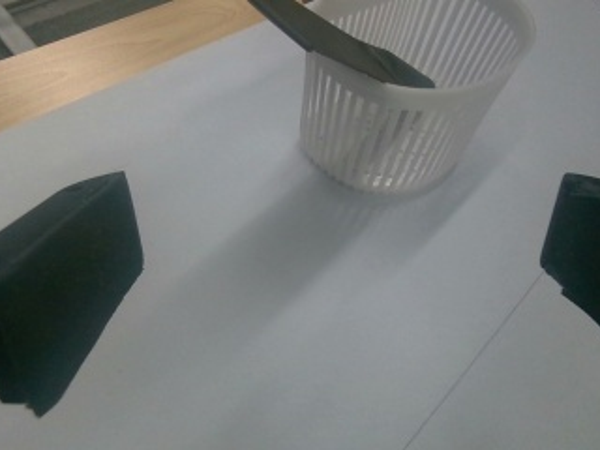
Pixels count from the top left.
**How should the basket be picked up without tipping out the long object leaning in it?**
Keep it upright and lift gently.

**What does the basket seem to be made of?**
It seems to be made of plastic.

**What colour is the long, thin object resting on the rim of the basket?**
It is dark grey or nearly black.

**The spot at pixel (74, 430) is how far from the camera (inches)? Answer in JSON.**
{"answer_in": 7.2}

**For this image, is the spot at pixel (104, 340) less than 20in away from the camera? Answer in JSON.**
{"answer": true}

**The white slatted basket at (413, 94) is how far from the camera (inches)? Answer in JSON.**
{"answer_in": 7.3}

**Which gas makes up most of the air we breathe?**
Nitrogen.

